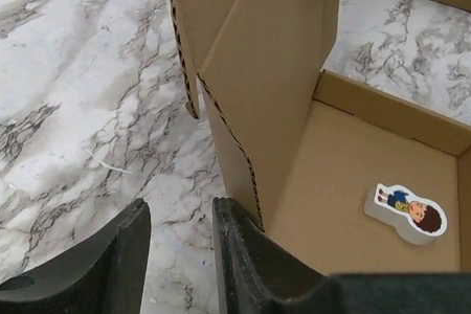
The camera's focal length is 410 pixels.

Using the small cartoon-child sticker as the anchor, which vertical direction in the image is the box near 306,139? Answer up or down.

up

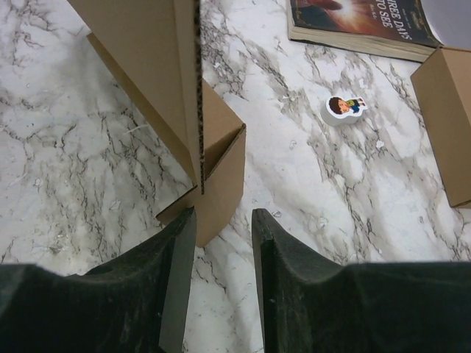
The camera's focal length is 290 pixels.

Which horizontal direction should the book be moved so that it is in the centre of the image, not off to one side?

left

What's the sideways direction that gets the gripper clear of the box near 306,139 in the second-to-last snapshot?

left

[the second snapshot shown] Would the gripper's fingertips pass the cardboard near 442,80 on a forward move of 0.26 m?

yep

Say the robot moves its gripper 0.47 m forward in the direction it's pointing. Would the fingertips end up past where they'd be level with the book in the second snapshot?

yep

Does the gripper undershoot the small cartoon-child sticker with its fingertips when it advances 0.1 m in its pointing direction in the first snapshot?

nope

